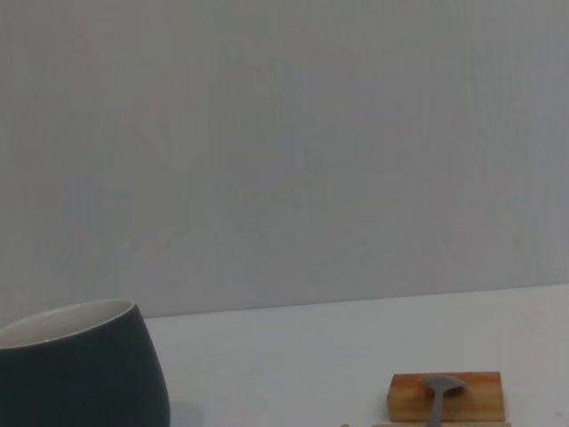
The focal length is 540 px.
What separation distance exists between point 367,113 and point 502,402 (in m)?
0.293

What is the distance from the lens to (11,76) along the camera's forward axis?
1.831 ft

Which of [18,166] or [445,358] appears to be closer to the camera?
[445,358]

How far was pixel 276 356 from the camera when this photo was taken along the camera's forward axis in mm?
443

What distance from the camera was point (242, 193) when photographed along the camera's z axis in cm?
55.2

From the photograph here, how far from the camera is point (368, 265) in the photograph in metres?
0.548

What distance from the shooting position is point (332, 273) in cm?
55.7

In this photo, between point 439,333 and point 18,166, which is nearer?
point 439,333

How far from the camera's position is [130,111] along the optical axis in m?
0.548

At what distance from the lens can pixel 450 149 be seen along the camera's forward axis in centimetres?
50.8

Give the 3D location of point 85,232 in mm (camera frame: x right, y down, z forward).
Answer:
(-225, 20, 596)

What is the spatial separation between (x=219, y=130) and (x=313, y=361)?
248 mm

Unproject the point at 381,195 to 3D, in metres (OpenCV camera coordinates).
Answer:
(0.090, -0.019, 0.529)

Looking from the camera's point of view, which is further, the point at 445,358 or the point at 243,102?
the point at 243,102

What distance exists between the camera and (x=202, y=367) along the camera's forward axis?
17.45 inches

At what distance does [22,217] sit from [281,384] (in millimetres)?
379

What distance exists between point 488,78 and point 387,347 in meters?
0.256

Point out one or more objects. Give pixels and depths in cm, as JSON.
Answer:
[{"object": "grey cup", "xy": [80, 377], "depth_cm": 27.6}]
